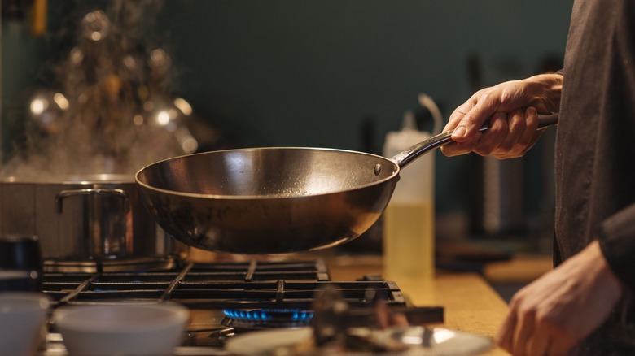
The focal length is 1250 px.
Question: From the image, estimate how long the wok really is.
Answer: 1.3 ft.

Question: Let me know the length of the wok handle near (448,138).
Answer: 0.6 ft.

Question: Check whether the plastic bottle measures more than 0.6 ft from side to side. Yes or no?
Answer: No.

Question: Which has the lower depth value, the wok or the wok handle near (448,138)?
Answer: The wok.

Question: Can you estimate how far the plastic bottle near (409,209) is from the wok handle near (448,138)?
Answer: 2.1 ft.

